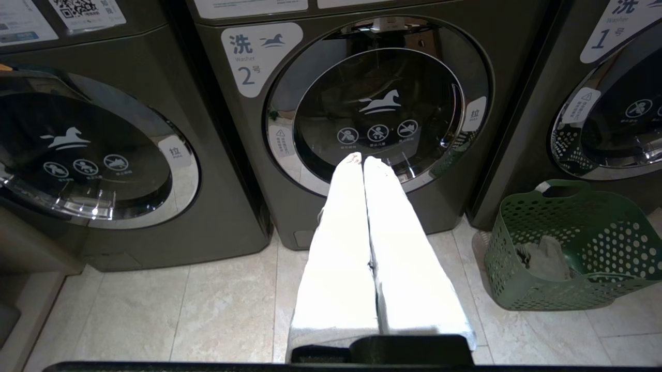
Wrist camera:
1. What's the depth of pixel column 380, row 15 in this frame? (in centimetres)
61.8 cm
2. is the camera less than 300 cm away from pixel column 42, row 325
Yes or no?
yes
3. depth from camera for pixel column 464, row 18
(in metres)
0.642 m
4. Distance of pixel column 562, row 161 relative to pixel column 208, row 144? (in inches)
38.8 in
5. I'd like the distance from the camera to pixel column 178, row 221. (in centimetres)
106.6 cm
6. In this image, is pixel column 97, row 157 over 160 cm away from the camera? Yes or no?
no
